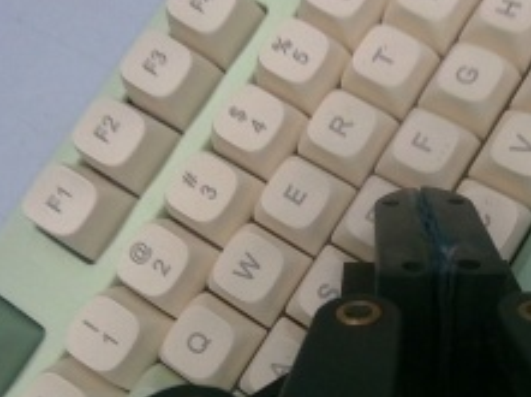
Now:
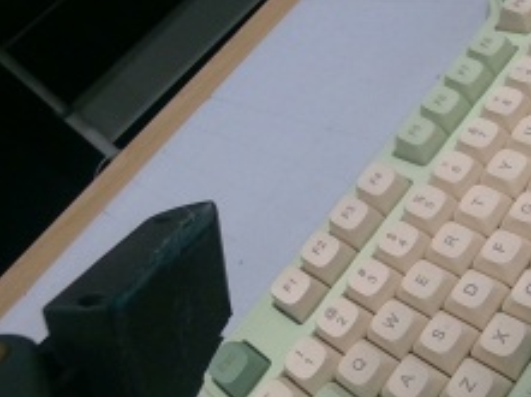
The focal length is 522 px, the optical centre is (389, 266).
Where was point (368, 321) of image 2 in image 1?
[208, 267]
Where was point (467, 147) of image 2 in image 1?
out of view
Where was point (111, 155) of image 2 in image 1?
out of view
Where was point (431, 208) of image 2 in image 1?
[303, 63]
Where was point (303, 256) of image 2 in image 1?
[79, 144]
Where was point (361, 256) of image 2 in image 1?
[186, 145]
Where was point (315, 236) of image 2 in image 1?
[99, 107]
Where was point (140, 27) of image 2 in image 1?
out of view
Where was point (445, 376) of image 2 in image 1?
hidden
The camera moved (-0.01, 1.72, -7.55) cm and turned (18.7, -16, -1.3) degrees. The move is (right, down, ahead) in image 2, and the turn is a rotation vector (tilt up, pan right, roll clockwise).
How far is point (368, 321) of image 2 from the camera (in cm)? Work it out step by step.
In image 1: (208, 267)
Lens distortion: small
Without the rotation = (208, 267) rotated by (-18.7, 16, 1.3) degrees = (354, 437)
Disparity in y = 437 - 321 = 116 px
Pixels from centre = 437 - 266 = 171 px
Depth = (focal length × move down - pixels from centre × move ahead) / disparity = (522 × 1.72 - 171 × (-7.55)) / 116 = (897.84 - (-1291.05)) / 116 = 2188.89 / 116 = 18.9 cm
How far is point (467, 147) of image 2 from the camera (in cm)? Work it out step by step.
In image 1: out of view, so can't triangulate
Depth ≈ 21.4 cm
